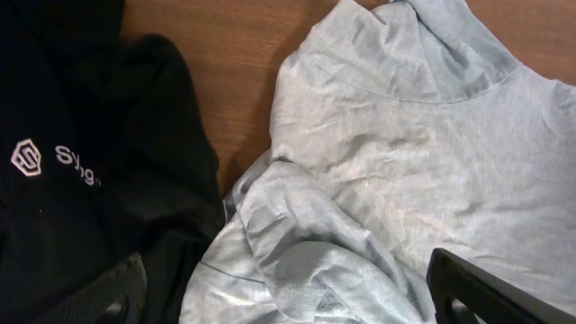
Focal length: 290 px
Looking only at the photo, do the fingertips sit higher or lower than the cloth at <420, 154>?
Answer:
In the photo, the fingertips appear lower than the cloth at <420, 154>.
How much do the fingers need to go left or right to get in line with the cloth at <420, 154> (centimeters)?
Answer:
For the cloth at <420, 154>: 11.8 centimeters to the right.
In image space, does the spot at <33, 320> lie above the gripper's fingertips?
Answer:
No.
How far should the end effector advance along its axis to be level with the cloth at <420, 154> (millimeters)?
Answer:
Close to 166 millimeters.
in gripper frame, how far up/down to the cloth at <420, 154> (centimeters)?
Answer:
The up/down move of the end effector in its own frame that lines it up with the cloth at <420, 154> is 3.5 centimeters down.
